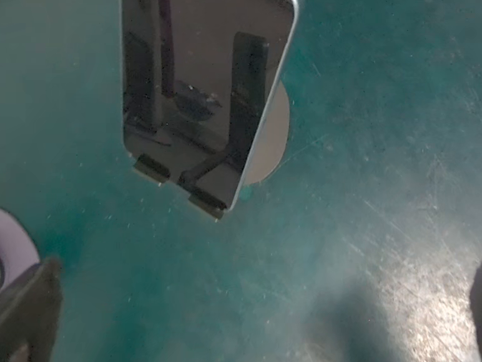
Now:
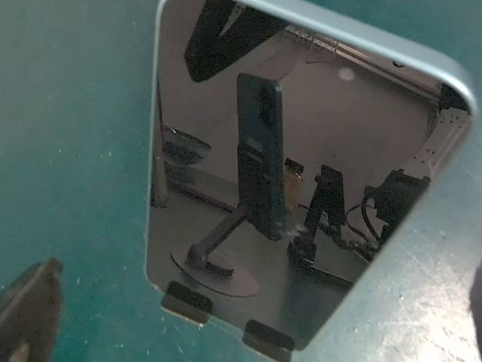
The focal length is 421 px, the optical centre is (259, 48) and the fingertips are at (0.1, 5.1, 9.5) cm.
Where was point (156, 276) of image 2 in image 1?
[131, 146]
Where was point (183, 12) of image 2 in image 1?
out of view
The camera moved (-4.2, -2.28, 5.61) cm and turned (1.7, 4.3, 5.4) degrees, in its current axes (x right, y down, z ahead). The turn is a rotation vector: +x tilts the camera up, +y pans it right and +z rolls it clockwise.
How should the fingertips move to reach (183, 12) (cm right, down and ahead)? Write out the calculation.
Match in image 1: out of view, so can't triangulate
Depth by eye ≈ 9.5 cm
Right of the camera = (x − centre x) × depth / focal length = (183 − 259) × 9.5 / 421 = -1.7 cm
Down from the camera = (y − centre y) × depth / focal length = (12 − 48) × 9.5 / 421 = -0.8 cm
Offset = (right, down, depth) − fingertips = (-1.7, -0.8, 9.5) − (0.1, 5.1, 9.5) = (-1.8, -5.9, 0.0) cm
Between the fingers? no
